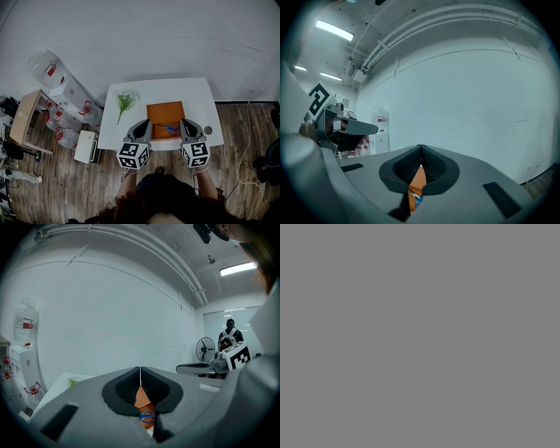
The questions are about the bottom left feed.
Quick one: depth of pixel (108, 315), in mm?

Maybe 711 mm.

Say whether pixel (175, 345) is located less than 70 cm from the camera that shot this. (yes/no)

no

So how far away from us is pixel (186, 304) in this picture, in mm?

The depth is 1728 mm.

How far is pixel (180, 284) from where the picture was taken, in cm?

The camera is 170.2 cm from pixel (180, 284).

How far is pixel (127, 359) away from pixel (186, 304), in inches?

My estimate is 88.3 in.

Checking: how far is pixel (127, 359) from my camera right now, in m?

The depth is 0.808 m.

